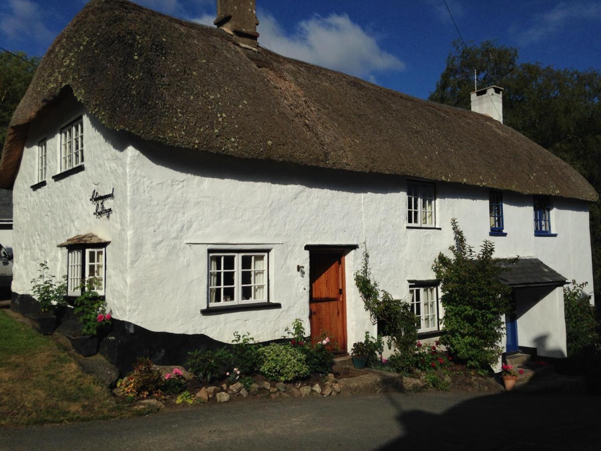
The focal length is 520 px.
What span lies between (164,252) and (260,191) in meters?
2.02

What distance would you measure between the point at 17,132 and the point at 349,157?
726 cm

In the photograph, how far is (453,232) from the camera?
40.3 ft

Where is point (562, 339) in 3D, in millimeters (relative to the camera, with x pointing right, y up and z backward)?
(6837, -2971, -13445)

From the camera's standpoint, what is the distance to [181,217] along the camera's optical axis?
7.96 metres

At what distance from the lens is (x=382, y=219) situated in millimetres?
10727

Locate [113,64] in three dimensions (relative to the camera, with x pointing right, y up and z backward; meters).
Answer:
(-2.87, 2.47, -7.92)

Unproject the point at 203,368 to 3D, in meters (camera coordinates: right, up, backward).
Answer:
(-1.44, -2.12, -7.65)

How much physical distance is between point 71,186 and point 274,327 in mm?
4452

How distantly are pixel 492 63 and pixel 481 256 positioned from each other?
2283 centimetres

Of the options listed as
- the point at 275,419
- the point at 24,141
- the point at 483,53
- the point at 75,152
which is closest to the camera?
the point at 275,419

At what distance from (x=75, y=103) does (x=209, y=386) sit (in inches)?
220

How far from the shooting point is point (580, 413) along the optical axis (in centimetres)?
852

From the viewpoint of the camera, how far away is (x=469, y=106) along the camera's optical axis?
30.2m

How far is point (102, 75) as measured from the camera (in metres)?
7.79

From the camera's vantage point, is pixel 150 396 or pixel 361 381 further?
pixel 361 381

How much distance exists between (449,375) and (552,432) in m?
3.56

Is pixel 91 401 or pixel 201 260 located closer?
pixel 91 401

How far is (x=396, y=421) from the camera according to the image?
6.83 meters

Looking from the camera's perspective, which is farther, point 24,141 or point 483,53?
point 483,53

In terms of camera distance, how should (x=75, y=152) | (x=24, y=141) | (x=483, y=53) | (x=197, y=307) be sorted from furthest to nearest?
1. (x=483, y=53)
2. (x=24, y=141)
3. (x=75, y=152)
4. (x=197, y=307)

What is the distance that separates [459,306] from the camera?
37.4 feet

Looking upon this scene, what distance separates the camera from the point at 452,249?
12.1m
